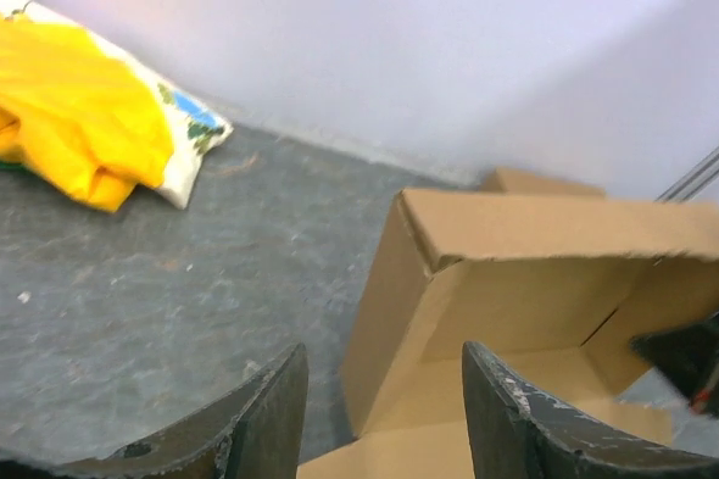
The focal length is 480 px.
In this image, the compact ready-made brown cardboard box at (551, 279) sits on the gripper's right.
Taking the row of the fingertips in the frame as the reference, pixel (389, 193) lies above it.
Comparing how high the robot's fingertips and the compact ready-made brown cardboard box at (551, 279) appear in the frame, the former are lower.
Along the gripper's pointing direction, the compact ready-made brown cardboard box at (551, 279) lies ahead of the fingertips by 0.16 metres.
